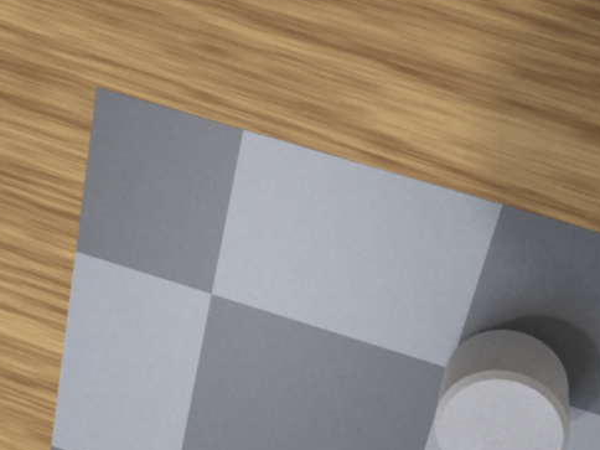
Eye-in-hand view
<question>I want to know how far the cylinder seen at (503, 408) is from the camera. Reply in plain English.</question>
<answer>Maybe 18.0 cm.</answer>
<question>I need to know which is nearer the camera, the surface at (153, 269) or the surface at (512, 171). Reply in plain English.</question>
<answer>The surface at (512, 171) is closer.</answer>
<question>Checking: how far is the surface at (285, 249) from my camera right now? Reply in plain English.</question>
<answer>20.3 cm or so.</answer>
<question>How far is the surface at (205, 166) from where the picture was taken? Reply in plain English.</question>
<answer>20.0 cm from the camera.</answer>
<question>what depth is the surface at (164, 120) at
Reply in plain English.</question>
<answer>The depth is 19.9 cm.</answer>
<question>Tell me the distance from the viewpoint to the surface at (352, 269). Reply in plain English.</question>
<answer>About 20.0 cm from the camera.</answer>
